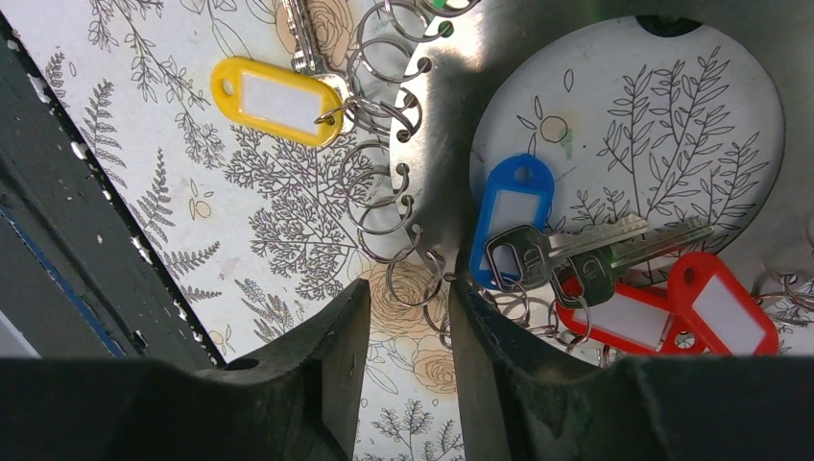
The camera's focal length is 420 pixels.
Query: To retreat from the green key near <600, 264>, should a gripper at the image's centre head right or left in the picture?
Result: left
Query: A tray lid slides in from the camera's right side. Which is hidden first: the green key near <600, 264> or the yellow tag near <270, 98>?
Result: the green key
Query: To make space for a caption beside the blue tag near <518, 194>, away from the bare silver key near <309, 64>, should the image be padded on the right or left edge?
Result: right
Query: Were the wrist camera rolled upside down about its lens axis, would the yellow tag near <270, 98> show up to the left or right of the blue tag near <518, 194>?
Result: right
